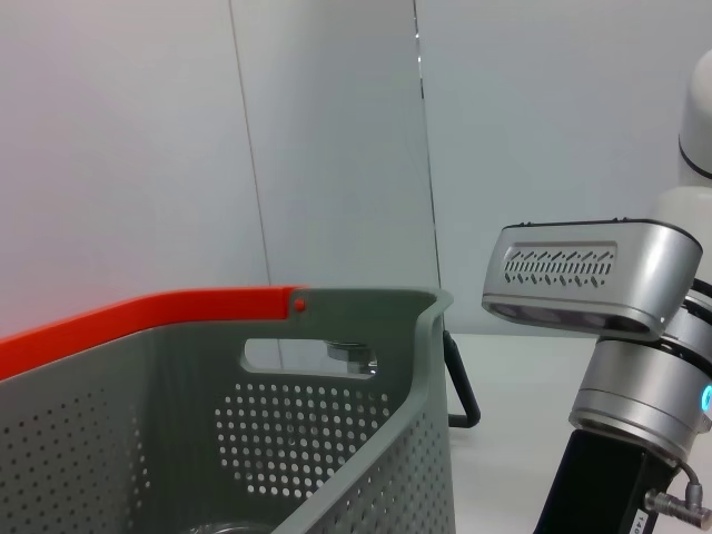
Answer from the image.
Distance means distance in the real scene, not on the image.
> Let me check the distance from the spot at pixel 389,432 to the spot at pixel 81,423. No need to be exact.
About 25 cm
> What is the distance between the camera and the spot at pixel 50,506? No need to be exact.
About 44 cm
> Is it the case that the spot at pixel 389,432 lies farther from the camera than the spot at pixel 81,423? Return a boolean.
False
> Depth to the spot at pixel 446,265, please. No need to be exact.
About 100 cm
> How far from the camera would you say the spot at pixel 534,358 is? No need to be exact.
About 84 cm
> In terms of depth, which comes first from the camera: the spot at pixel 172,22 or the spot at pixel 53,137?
The spot at pixel 53,137
